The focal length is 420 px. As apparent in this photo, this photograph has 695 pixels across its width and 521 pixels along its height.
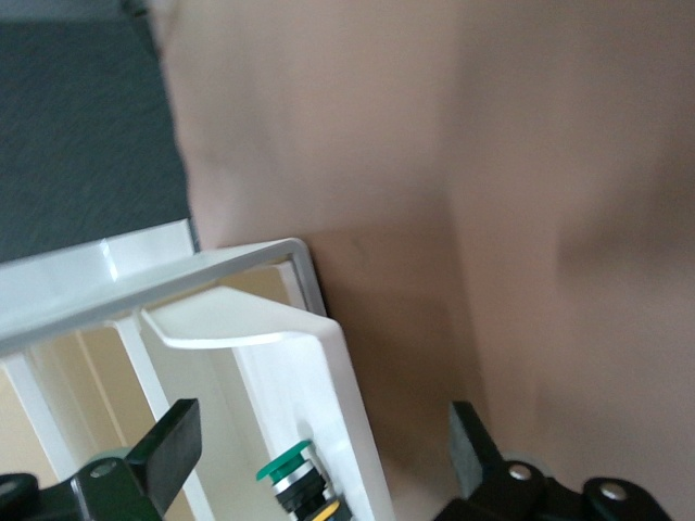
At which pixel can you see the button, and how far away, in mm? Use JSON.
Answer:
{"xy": [290, 470], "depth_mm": 314}

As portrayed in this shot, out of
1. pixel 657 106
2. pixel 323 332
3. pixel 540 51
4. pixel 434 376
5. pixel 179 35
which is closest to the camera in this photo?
pixel 657 106

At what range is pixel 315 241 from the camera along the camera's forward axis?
0.361 meters

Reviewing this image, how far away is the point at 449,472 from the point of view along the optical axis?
0.978 feet

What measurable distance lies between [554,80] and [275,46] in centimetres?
23.0

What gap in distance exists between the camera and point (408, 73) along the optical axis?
8.28 inches

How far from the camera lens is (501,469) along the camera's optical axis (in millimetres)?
108

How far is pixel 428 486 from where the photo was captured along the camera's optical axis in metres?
0.332

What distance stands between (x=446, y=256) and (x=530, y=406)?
8.7 centimetres

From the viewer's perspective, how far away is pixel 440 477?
0.311 meters

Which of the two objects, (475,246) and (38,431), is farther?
(38,431)

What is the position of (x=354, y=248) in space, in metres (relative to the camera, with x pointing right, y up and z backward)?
(0.003, 0.013, -0.311)

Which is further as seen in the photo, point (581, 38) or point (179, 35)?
point (179, 35)

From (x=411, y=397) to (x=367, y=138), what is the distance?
0.187 m

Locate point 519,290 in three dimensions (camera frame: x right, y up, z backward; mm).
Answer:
(78, -12, -195)

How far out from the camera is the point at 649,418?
161 mm

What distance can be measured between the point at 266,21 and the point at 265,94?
0.056m

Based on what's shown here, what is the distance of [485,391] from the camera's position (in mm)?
237
